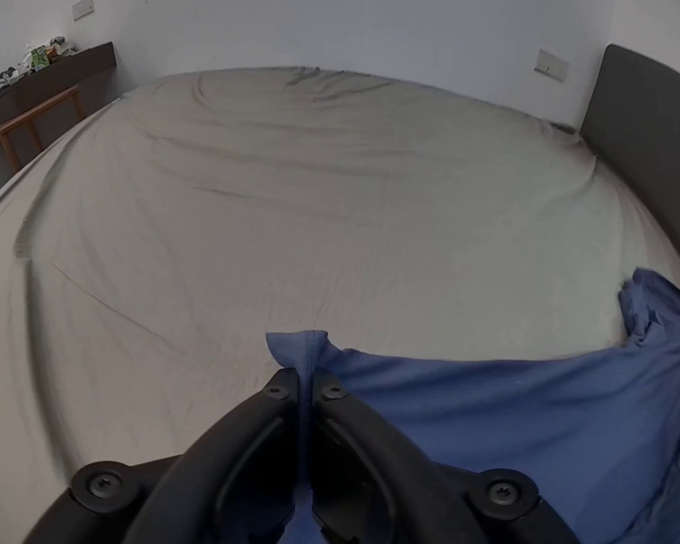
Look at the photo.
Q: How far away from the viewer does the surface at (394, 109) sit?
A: I'd estimate 66.3 cm.
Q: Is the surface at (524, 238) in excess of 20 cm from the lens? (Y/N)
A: Y
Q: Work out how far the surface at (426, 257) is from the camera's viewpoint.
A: Roughly 33.1 cm.
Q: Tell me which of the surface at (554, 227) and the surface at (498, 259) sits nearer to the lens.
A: The surface at (498, 259) is closer to the camera.
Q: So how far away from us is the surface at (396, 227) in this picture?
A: The depth is 36.0 cm.
